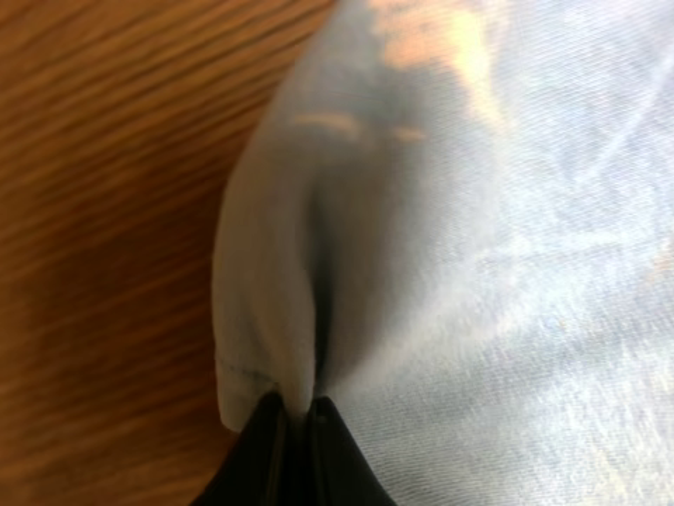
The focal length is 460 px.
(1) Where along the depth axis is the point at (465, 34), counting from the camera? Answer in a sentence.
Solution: The camera is 3.6 inches from the point at (465, 34).
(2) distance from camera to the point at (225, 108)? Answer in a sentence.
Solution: It's roughly 3.7 inches from the lens.
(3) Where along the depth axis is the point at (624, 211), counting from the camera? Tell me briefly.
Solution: Approximately 3.8 inches.
